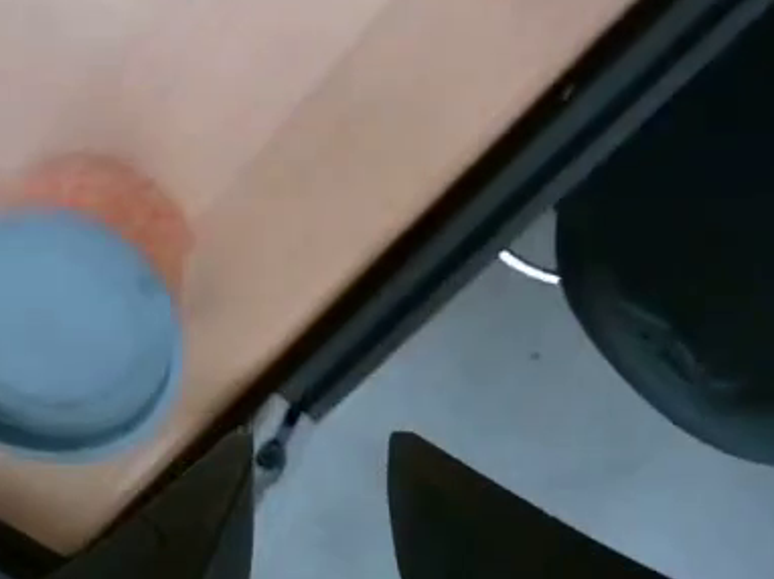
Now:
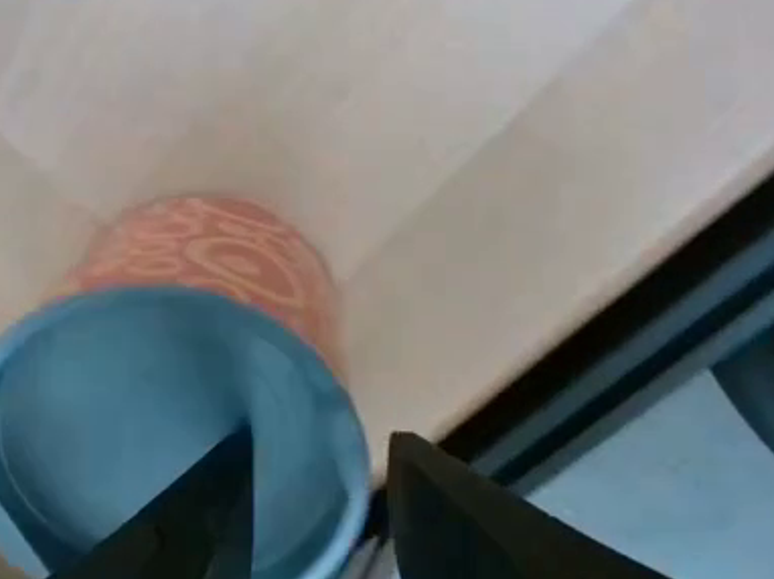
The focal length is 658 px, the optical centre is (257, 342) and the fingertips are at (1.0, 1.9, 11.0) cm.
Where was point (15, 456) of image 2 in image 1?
out of view
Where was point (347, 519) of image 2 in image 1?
[167, 387]
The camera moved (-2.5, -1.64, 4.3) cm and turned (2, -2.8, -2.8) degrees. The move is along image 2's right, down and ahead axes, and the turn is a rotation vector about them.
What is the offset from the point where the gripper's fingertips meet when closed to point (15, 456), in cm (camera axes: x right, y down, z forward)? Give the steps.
In image 1: out of view, so can't triangulate
Depth by eye ~ 10.9 cm
Right of the camera = (x - centre x) * depth / focal length = (15 - 257) * 10.9 / 658 = -4.0 cm
Down from the camera = (y - centre y) * depth / focal length = (456 - 342) * 10.9 / 658 = 1.9 cm
Offset = (right, down, depth) - fingertips = (-4.0, 1.9, 10.9) - (1.0, 1.9, 11.0) = (-5.0, 0.0, -0.1) cm
Would closing now pinch that exact spot? no
